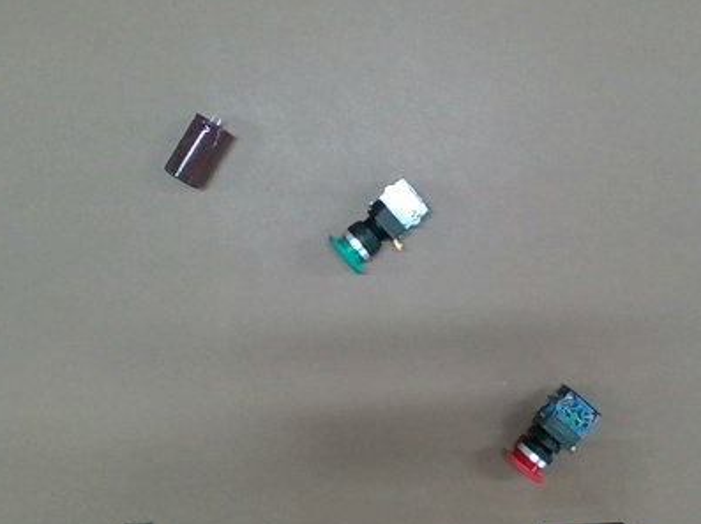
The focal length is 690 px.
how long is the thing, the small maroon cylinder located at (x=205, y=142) 5.3 cm
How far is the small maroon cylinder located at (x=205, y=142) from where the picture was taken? 52.0 cm
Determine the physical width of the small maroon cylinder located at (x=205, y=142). 3.2 cm
